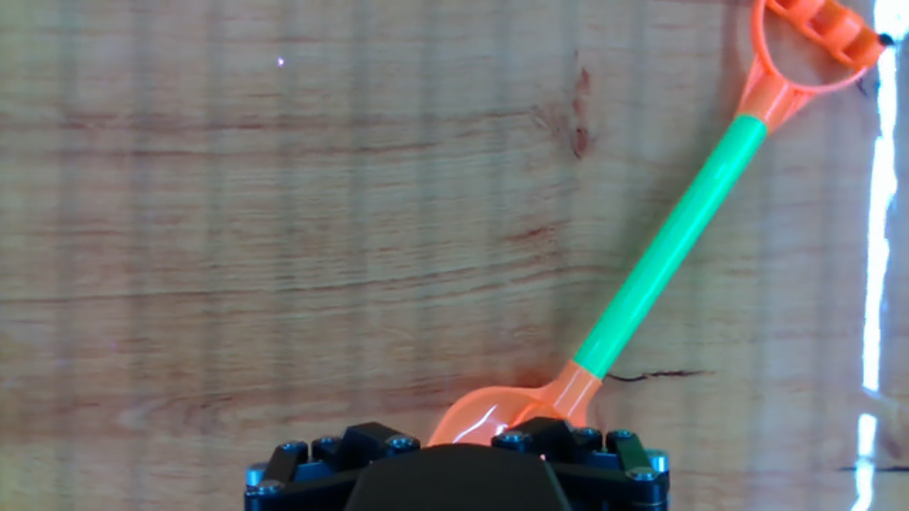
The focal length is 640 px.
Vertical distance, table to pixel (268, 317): 0.000 meters
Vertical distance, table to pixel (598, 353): 0.022 meters
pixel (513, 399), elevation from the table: 0.026 meters
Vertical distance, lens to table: 0.370 meters
